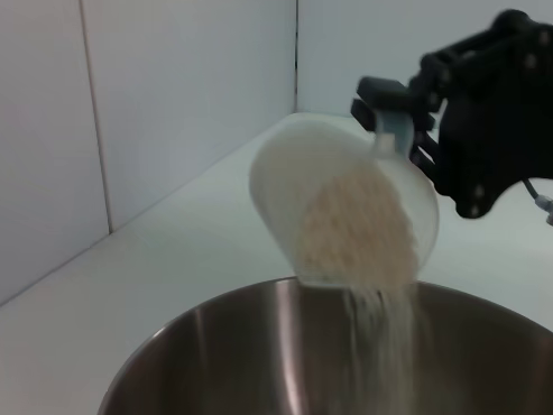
What is the distance between the camera and the bowl at (x=169, y=353) (cm)?
approx. 33.0 cm
If I'm looking through this camera, how far away is the surface at (x=110, y=275) (cm)?
approx. 54.6 cm
Of the surface at (x=117, y=384) and the surface at (x=314, y=387), which has the smaller depth?
the surface at (x=117, y=384)
Is it the case that the surface at (x=26, y=266) lies farther from the camera than the surface at (x=211, y=113)? Answer yes or no.
no
Estimate the camera's range to the surface at (x=346, y=324). I need it in cm.
approx. 38.9 cm
